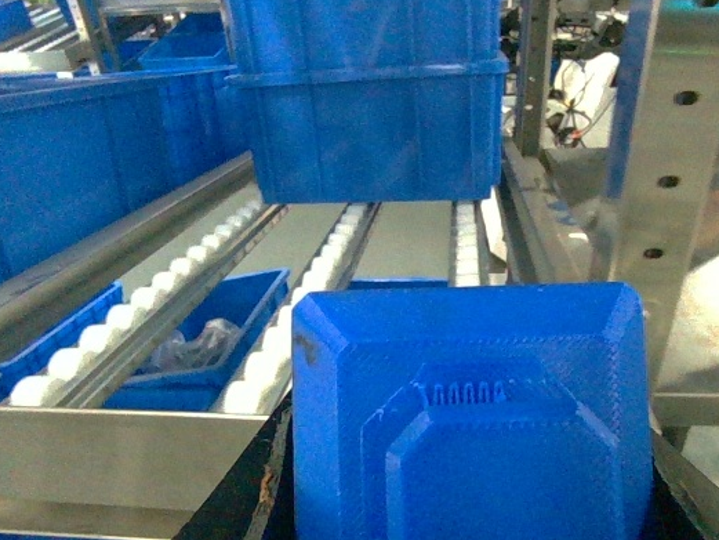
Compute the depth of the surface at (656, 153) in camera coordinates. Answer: Its depth is about 0.322 meters.
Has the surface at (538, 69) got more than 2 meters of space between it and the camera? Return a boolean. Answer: False
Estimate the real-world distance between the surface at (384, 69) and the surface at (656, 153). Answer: Roughly 0.431 meters.
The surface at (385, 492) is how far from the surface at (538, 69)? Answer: roughly 0.986 meters
